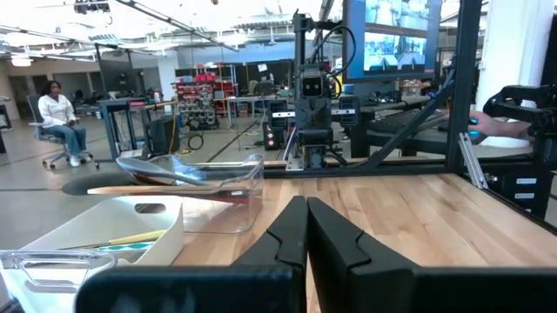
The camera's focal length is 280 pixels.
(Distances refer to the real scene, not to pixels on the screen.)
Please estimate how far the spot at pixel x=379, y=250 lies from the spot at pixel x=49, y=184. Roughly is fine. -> 3.41 m
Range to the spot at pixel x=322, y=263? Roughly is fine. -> 0.08 m
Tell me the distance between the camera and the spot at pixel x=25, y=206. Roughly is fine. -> 2.28 m
